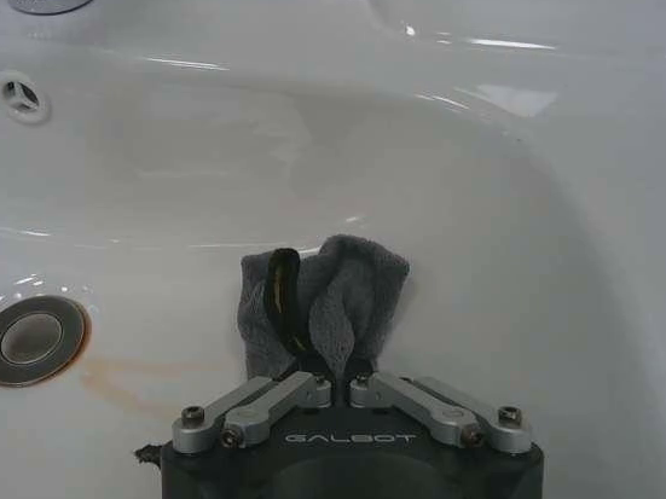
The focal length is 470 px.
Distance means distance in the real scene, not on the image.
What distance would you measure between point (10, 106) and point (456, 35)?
230 mm

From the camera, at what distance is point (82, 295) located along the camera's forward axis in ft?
0.873

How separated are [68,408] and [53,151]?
0.451 feet

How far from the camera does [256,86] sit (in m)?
0.218

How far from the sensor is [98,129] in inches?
9.20

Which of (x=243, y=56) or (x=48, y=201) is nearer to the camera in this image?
(x=243, y=56)

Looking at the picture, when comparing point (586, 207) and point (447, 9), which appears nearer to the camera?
point (586, 207)

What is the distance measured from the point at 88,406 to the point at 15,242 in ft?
0.376

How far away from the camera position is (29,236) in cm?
27.3

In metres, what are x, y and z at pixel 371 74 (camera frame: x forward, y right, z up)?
(0.219, 0.018, 0.082)

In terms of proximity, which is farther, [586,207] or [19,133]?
[19,133]

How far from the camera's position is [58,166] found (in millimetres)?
249

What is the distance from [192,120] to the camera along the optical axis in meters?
0.225

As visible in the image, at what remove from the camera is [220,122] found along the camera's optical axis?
225 mm

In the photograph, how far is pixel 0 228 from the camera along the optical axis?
0.884 ft

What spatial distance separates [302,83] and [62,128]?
0.129 meters

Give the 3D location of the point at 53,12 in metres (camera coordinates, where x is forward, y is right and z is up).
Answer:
(0.227, -0.141, 0.120)
